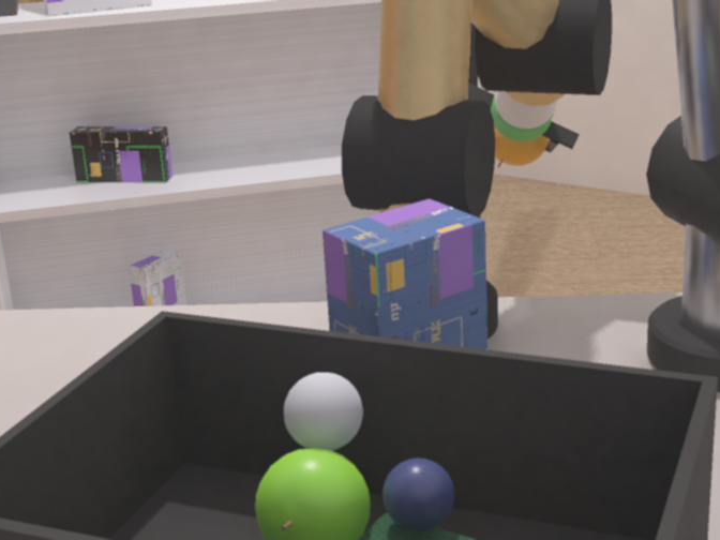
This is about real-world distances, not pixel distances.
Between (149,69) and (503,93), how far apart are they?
107.4 cm

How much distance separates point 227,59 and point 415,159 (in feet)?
4.05

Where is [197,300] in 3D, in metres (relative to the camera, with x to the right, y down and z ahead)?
(-0.303, 0.057, 2.311)

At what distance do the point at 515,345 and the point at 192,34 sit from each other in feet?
4.10

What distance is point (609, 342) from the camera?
3.450 feet

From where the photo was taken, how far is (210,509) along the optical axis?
841 mm

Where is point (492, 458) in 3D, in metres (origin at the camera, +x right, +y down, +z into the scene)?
(0.086, 0.122, 0.799)

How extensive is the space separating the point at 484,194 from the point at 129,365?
0.37 meters

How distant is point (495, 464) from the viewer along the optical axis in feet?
2.62

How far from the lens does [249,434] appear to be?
2.847 ft

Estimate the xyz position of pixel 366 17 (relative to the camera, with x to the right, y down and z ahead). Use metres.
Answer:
(0.012, -0.448, 2.185)

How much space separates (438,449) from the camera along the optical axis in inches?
31.98

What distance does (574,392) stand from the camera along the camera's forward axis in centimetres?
75.9

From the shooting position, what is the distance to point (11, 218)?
6.599ft

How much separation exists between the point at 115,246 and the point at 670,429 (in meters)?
1.63

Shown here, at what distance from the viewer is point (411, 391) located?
0.80 metres

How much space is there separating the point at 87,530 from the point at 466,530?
0.798 ft

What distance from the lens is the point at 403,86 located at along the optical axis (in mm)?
999
